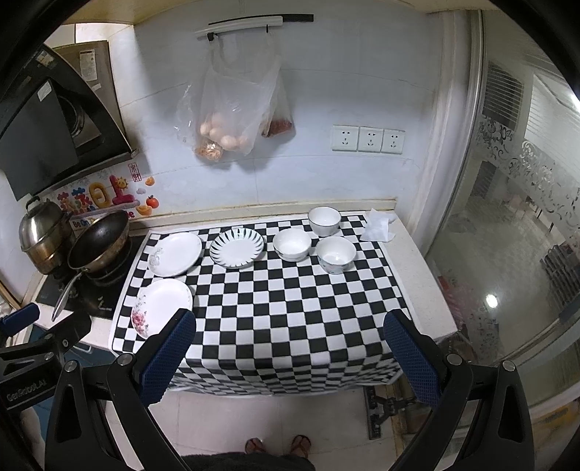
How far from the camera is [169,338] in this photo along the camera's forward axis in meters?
0.082

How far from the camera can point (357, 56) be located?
0.488 m

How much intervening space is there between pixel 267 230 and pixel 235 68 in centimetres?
54.4

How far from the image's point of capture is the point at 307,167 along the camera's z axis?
2.458ft

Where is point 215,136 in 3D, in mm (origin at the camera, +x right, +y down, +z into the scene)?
(-217, -289, 584)

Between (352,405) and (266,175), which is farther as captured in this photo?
(352,405)

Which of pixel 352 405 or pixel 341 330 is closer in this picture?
pixel 341 330

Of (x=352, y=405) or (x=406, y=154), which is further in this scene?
(x=352, y=405)

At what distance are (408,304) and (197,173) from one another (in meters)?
0.792

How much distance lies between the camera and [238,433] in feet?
2.617

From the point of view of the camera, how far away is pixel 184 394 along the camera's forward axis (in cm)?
94.6

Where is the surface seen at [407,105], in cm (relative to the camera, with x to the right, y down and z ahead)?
(38.6, -43.9, 58.6)

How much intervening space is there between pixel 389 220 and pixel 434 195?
0.202 metres

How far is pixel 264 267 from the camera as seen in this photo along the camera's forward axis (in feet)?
2.191

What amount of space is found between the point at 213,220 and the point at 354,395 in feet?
3.641

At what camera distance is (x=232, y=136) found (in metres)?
0.585

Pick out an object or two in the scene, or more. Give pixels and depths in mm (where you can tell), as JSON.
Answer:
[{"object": "glass door", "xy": [511, 235]}, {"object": "crumpled tissue", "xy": [379, 230], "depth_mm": 757}]

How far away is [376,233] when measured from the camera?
75.1 centimetres
